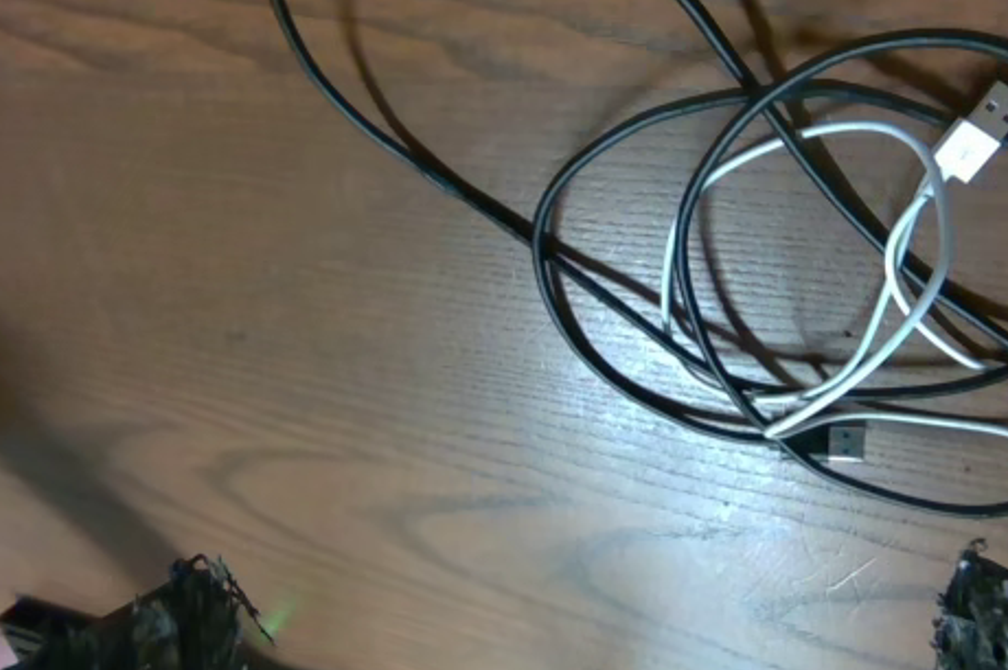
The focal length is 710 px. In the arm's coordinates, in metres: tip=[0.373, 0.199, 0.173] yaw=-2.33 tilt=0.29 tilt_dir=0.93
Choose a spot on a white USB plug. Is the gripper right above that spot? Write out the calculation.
White USB plug: pixel (967, 145)
Going straight down, the gripper lands at: (720, 249)
Gap right in the image ≈ 0.068 m
Gap up in the image ≈ 0.042 m
Image right, in the arm's axes = (cos(yaw), sin(yaw)) = (cos(-2.33), sin(-2.33)) = (-0.688, -0.725)
Image up, in the arm's axes = (-sin(yaw), cos(yaw)) = (0.725, -0.688)
Move = gap right × image right + gap up × image up = 0.068 × (-0.688, -0.725) + 0.042 × (0.725, -0.688) = (-0.016, -0.078) m
Target = tip + move = (0.373, 0.199) + (-0.016, -0.078) = (0.357, 0.121) m
Length of the move = √((-0.016)² + (-0.078)²) = 0.080 m
Lined up (within 0.02 m)? 0.080 ≥ 0.02, so no
